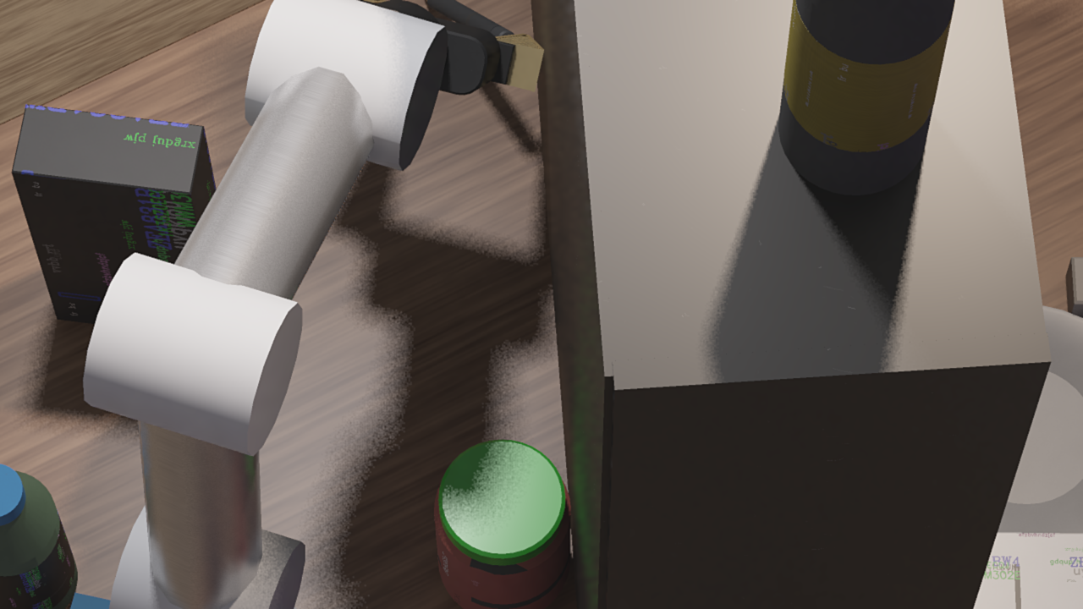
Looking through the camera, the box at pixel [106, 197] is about 198 cm away.
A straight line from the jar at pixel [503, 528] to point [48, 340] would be 32 cm long.
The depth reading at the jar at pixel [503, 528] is 199 cm.
